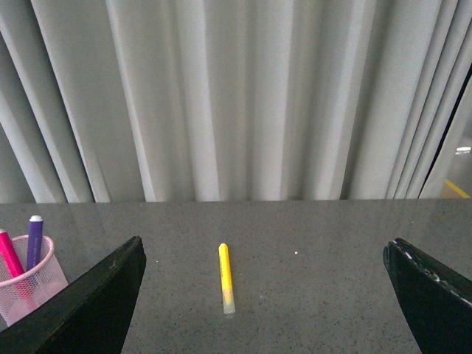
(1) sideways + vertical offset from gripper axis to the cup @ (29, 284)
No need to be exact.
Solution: 10in left / 9in down.
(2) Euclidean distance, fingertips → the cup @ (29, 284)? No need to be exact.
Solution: 15in.
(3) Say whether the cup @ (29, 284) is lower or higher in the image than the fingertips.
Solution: Lower.
